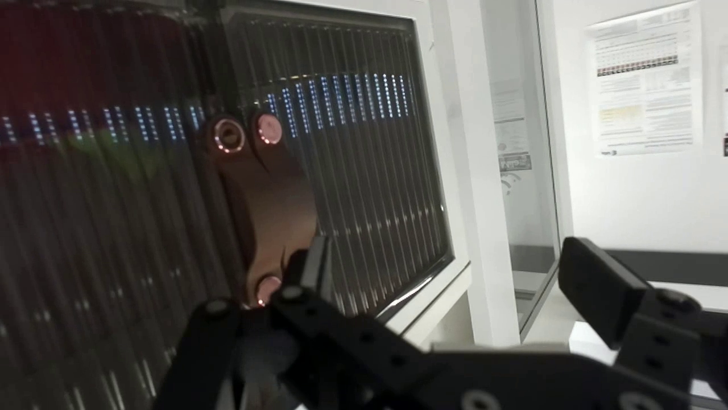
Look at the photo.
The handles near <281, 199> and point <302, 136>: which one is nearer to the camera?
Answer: handles near <281, 199>
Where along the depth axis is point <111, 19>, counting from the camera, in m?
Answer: 0.184
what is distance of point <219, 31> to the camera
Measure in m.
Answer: 0.212
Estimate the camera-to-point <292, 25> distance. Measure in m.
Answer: 0.245
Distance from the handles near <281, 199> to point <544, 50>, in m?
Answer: 1.446
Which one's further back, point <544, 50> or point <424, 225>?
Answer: point <544, 50>
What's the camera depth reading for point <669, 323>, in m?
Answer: 0.100
